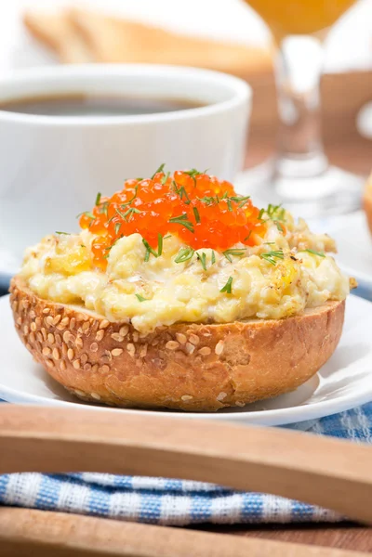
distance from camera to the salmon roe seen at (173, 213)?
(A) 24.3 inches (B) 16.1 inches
B
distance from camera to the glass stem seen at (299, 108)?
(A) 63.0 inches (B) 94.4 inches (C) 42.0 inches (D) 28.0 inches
D
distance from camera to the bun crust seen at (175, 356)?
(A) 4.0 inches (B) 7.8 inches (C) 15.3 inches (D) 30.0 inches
C
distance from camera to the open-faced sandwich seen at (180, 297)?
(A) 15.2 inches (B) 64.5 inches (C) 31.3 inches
A
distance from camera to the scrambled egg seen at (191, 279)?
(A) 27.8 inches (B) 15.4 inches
B
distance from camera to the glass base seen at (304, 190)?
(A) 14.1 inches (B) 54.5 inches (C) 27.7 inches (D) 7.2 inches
C
